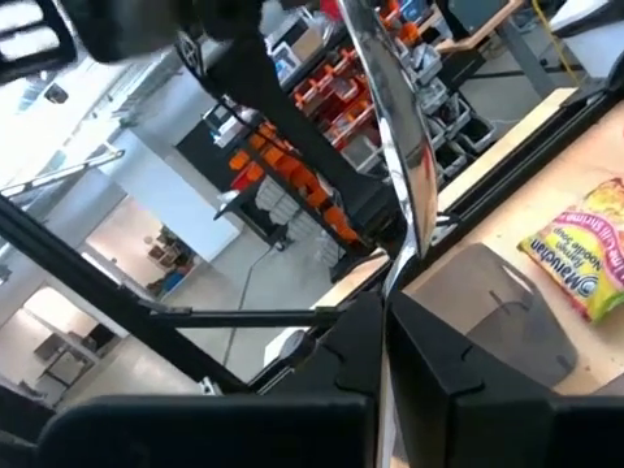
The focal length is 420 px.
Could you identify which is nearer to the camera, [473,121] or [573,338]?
[573,338]

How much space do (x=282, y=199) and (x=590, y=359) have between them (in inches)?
99.00

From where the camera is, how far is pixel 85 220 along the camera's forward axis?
5053 mm

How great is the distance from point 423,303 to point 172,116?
495.7 cm

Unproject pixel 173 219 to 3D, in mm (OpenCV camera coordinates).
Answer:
(-1647, -178, 5154)

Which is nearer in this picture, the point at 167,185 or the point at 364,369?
the point at 364,369

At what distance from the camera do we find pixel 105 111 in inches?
189.77

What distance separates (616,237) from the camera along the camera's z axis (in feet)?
1.130

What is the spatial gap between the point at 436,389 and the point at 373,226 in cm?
54.4

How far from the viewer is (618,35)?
1.640 m

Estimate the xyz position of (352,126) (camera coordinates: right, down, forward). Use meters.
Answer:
(0.215, -0.552, 2.159)

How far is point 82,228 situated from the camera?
199.63 inches

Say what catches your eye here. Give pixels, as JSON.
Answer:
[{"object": "thin shiny utensil", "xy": [393, 143]}]

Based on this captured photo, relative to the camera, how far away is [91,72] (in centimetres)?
424.1

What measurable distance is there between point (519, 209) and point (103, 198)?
5231 mm

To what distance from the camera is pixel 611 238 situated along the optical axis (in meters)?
0.348

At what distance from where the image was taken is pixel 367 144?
222.2 cm

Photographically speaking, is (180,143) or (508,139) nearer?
(508,139)
